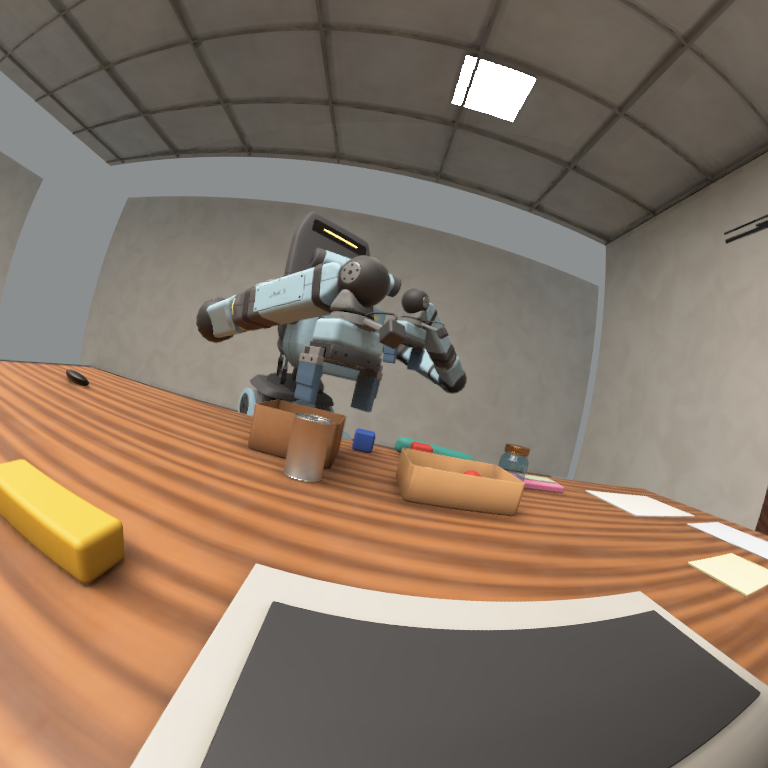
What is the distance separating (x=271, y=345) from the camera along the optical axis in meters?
5.11

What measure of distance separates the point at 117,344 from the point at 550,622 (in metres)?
7.19

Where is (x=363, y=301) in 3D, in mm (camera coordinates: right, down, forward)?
(-29, -115, 455)

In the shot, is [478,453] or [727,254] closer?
[727,254]

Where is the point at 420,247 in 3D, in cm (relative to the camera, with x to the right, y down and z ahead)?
(60.5, -226.4, 519.9)

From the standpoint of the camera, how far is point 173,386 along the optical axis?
5034 mm

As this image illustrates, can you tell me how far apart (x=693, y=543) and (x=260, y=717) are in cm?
73.0

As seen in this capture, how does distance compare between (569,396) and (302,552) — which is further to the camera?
(569,396)

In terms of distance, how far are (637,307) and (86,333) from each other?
937.1 centimetres

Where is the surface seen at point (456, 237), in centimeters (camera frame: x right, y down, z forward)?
(123.5, -249.7, 522.3)

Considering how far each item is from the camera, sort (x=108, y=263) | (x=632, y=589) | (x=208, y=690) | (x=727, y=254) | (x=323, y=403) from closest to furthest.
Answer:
(x=208, y=690) < (x=632, y=589) < (x=323, y=403) < (x=727, y=254) < (x=108, y=263)

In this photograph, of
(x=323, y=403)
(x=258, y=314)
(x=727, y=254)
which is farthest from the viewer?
(x=727, y=254)

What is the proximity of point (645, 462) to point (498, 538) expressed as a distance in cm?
334.7

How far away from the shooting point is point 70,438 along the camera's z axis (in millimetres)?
310

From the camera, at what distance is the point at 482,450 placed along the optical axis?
5236 mm

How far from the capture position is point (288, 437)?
0.56 metres

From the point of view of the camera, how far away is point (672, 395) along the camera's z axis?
2.38m

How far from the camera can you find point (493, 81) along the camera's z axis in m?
1.89

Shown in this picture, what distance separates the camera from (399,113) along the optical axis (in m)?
2.57

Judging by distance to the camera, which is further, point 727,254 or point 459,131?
point 459,131

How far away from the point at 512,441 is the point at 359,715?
18.552ft

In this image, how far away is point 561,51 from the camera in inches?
52.91

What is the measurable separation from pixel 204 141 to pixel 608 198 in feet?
17.34
